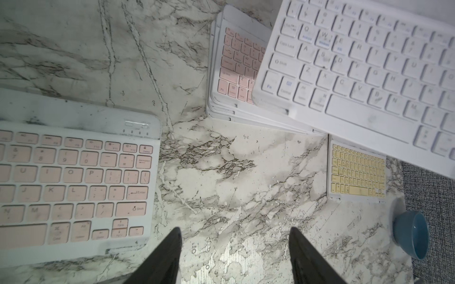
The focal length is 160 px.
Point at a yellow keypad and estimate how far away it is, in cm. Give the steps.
Location: (357, 178)
Endpoints: (354, 194), (359, 152)
Apparent size = sqrt((359 - 354)^2 + (194 - 152)^2) = 42 px
True size ≈ 10.1 cm
Depth = focal length * true size / apparent size = 160 * 10.1 / 42 = 38.5 cm
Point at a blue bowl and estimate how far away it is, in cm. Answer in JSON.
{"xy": [410, 224], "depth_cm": 41.7}
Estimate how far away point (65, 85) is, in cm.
16.4
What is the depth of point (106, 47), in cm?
18.2
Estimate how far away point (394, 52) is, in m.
0.144
